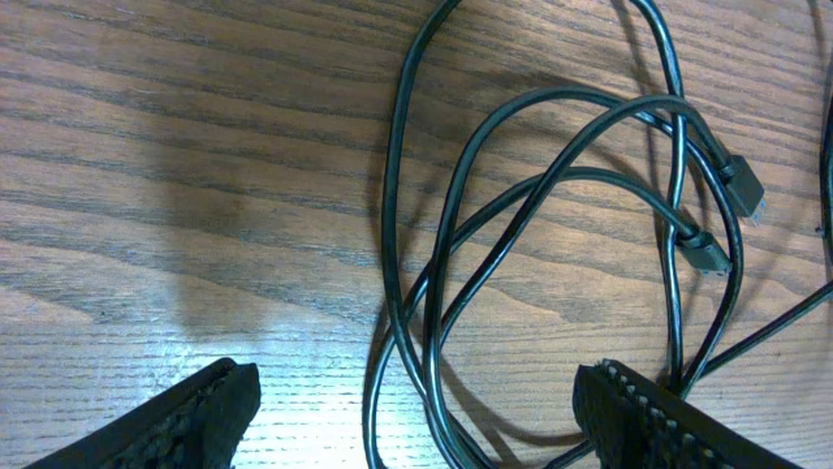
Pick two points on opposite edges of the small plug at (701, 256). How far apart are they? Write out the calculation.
Real span ≈ 1.3 cm
Edges: (691, 264), (718, 244)
Span in the image = sqrt((718 - 691)^2 + (264 - 244)^2) = 34 px
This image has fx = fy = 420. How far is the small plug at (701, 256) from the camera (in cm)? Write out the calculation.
Distance from the camera = focal length * real span / span in the image = 420 * 1.3 / 34 = 16.1 cm
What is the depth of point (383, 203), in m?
0.14
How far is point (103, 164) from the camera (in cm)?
12.0
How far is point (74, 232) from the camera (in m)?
0.12
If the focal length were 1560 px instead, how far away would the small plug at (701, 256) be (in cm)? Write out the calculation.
Distance from the camera = focal length * real span / span in the image = 1560 * 1.3 / 34 = 59.6 cm
